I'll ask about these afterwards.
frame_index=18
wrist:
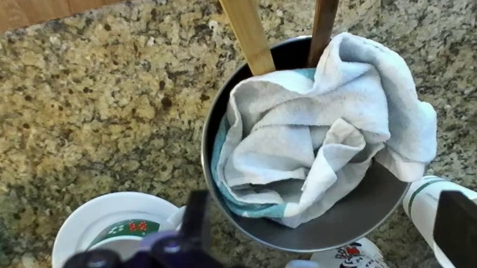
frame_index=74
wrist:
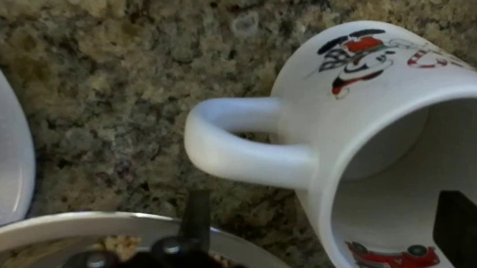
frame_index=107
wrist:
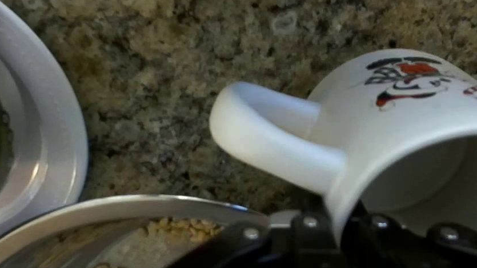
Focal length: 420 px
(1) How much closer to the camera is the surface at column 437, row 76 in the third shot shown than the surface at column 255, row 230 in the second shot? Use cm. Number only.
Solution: 9.3
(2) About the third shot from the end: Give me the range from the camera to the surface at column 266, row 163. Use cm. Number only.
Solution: 37.6
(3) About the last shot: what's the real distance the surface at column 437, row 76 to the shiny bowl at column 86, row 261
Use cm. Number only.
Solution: 22.8
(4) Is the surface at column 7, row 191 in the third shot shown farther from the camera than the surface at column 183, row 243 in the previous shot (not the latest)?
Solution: yep
